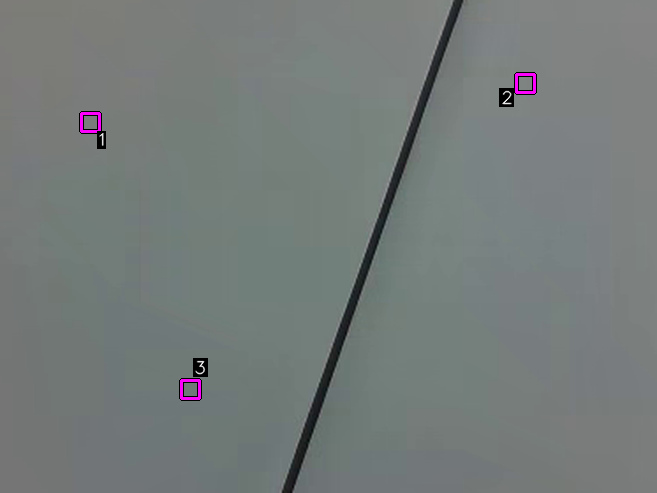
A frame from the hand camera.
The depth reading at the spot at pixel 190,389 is 16 inches.
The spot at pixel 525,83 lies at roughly 19 inches from the camera.
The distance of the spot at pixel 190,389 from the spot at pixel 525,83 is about 8 inches.
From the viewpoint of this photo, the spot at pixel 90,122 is 16 inches away.
